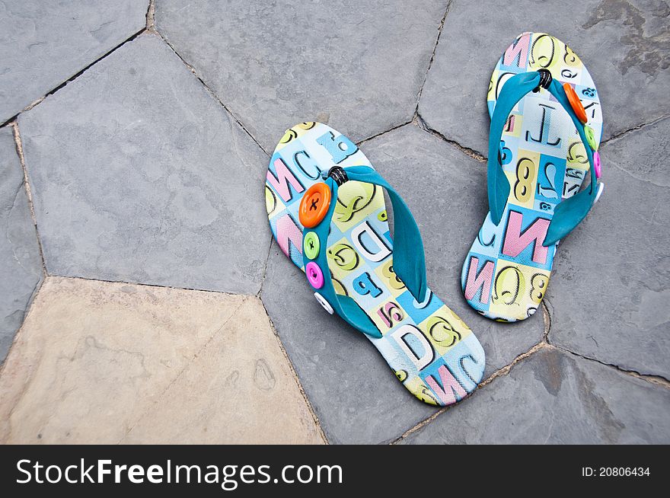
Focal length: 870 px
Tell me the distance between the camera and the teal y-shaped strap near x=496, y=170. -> roughly 725 mm
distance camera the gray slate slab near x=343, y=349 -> roughly 715 mm
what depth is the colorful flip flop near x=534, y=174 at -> roughly 761 mm
